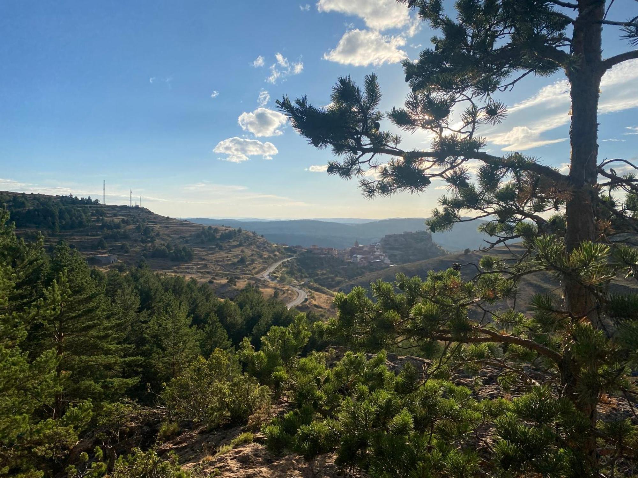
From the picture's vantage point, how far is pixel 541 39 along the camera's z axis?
10.9ft

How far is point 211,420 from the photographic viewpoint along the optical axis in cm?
695

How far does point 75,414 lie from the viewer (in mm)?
7723

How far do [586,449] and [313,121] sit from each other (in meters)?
4.40

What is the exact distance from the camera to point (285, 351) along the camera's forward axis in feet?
20.9

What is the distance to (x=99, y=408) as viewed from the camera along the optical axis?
11.3m

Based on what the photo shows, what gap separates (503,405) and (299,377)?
283cm

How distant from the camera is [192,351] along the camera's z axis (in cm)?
1680

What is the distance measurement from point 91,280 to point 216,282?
48.7 m

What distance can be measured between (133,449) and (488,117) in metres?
7.12

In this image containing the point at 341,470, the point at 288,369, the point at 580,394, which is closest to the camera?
the point at 580,394

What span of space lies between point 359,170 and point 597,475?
409 cm

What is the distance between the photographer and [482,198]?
398cm

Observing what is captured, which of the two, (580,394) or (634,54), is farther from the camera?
(634,54)

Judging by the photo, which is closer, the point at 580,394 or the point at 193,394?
the point at 580,394

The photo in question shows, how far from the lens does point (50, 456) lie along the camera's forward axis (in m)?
8.30

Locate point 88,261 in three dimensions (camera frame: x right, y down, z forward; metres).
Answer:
(-51.02, 4.98, 62.38)

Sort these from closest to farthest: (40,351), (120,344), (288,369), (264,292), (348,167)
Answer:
(348,167), (288,369), (40,351), (120,344), (264,292)

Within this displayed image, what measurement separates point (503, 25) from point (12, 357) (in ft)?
40.0

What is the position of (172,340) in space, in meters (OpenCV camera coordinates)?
(-7.73, 5.37, 14.90)

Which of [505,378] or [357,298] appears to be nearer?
[357,298]

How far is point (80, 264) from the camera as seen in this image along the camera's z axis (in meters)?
15.1

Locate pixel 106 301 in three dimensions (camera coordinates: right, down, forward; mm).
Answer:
(-12509, 3688, 16578)
